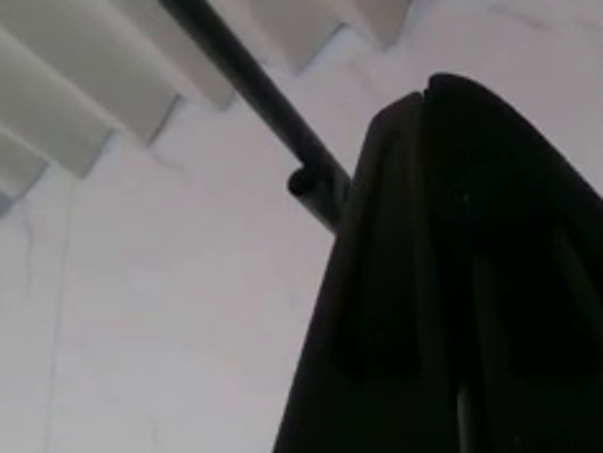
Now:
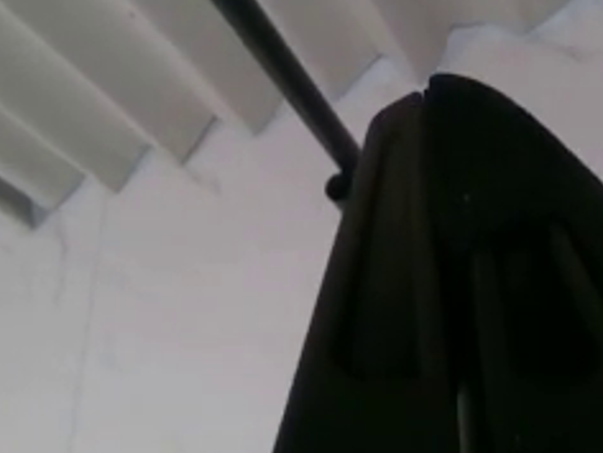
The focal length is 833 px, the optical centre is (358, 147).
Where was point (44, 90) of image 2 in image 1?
[2, 79]
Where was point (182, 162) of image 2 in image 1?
[148, 144]
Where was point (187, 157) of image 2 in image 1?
[153, 138]
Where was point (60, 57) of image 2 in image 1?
[16, 46]
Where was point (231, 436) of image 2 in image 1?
[209, 419]
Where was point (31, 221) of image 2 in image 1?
out of view
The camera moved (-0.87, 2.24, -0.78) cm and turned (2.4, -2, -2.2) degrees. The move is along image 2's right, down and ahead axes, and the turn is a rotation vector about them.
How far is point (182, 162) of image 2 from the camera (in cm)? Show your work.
Match in image 1: (148, 144)
Lens distortion: small
Corrected for the turn = (148, 144) rotated by (-2.4, 2, 2.2) degrees = (178, 171)
Disparity in y = 171 − 162 = 9 px, too small to triangulate
Depth ≈ 171.4 cm
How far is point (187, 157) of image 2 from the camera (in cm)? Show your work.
Match in image 1: (153, 138)
Lens distortion: small
Corrected for the turn = (153, 138) rotated by (-2.4, 2, 2.2) degrees = (183, 166)
Disparity in y = 166 − 157 = 9 px, too small to triangulate
Depth ≈ 172.1 cm
